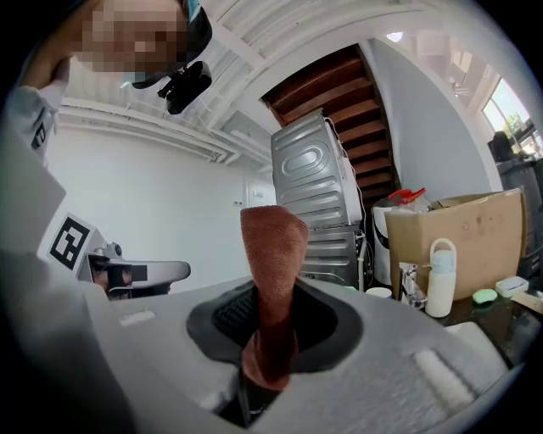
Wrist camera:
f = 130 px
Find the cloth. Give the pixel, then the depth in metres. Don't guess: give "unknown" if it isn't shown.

(x=271, y=254), 0.09 m

